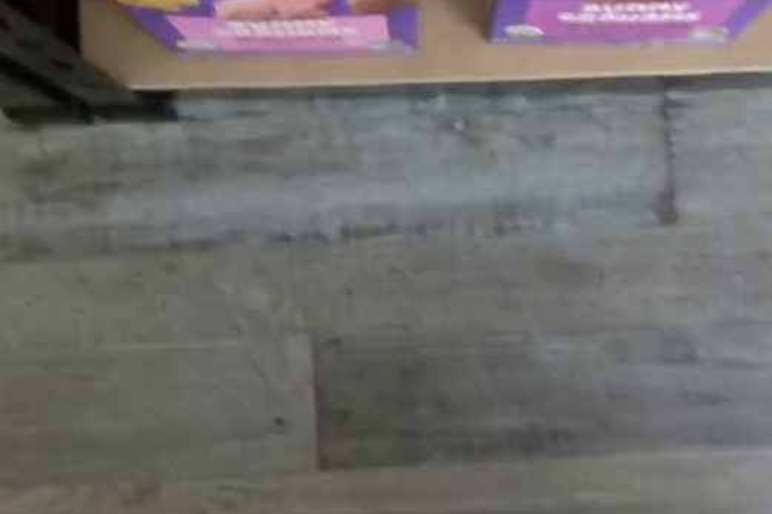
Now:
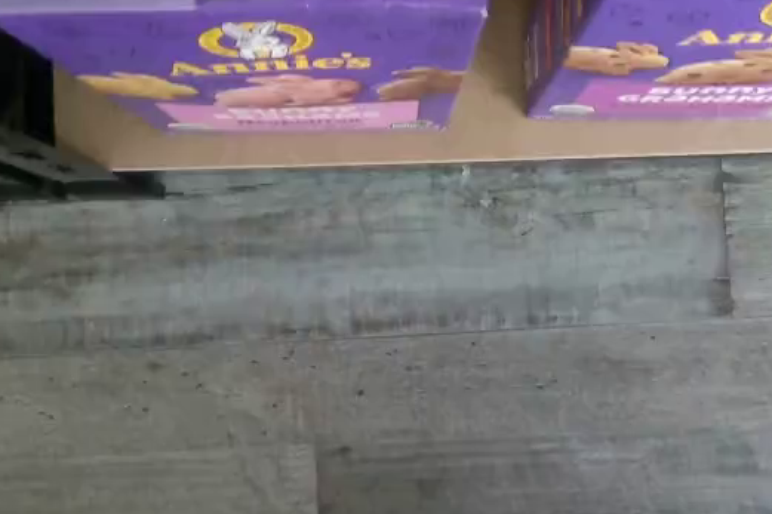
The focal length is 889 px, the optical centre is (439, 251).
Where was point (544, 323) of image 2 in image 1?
[511, 232]
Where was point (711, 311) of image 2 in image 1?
[657, 222]
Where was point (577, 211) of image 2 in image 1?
[539, 133]
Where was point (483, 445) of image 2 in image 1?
[456, 337]
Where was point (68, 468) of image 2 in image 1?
[97, 355]
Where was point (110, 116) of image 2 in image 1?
[131, 42]
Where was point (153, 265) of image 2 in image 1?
[169, 181]
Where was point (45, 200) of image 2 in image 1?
[74, 123]
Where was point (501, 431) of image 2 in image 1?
[472, 326]
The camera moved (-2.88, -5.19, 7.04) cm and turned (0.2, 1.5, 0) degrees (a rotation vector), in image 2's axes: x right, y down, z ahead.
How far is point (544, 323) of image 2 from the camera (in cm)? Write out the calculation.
Same point in image 1: (511, 232)
Lens distortion: small
With the camera's turn undone = (511, 232) rotated by (-0.2, -1.5, 0) degrees = (488, 235)
Shift in y = 235 - 323 = -88 px
Pixels from centre = 235 - 251 = -16 px
Depth = (focal length * move down - pixels from centre * move ahead) / shift = (889 * (-5.19) - (-16) * 7.04) / (-88) = (-4613.91 - (-112.64)) / (-88) = -4501.27 / (-88) = 51.2 cm
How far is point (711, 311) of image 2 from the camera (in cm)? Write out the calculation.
Same point in image 1: (657, 222)
Lens distortion: small
With the camera's turn undone = (657, 222) rotated by (-0.2, -1.5, 0) degrees = (632, 225)
Shift in y = 225 - 311 = -86 px
Pixels from centre = 225 - 251 = -26 px
Depth = (focal length * move down - pixels from centre * move ahead) / shift = (889 * (-5.19) - (-26) * 7.04) / (-86) = (-4613.91 - (-183.04)) / (-86) = -4430.87 / (-86) = 51.5 cm
